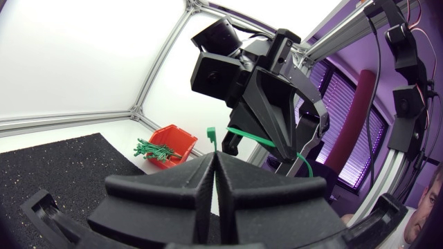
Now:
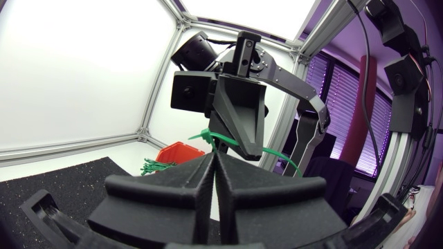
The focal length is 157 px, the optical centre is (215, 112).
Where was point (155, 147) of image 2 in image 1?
[147, 127]
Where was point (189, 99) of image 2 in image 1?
[212, 85]
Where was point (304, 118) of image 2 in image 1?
[304, 120]
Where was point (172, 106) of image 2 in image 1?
[192, 89]
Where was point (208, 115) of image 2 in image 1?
[231, 106]
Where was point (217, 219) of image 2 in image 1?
hidden
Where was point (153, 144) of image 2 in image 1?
[145, 124]
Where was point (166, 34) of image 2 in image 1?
[174, 15]
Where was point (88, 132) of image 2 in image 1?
[81, 105]
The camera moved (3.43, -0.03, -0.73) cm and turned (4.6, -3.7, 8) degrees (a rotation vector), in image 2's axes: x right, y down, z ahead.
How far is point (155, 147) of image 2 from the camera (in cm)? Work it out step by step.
Match in image 1: (147, 127)
Lens distortion: too large to triangulate
Depth ≈ 84.9 cm
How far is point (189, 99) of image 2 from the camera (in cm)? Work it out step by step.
Match in image 1: (212, 85)
Lens distortion: small
Without the rotation = (212, 85) rotated by (-4.6, 3.7, -8) degrees = (219, 98)
Disparity in x = 219 - 189 = 30 px
Pixels from centre = 219 - 215 = 4 px
Depth = (focal length * move right - pixels from centre * move ahead) / disparity = (157 * 3.43 - 4 * (-0.73)) / 30 = (538.51 - (-2.92)) / 30 = 541.43 / 30 = 18.0 cm
